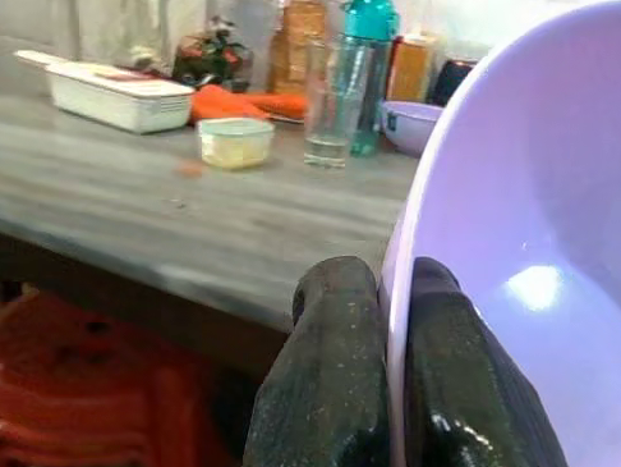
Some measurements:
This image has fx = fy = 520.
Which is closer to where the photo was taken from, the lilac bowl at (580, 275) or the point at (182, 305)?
lilac bowl at (580, 275)
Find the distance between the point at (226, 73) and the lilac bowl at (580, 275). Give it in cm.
86
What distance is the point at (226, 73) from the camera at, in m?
0.91
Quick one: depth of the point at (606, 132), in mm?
120
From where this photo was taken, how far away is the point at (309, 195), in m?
0.56
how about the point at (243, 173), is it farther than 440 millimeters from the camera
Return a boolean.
True
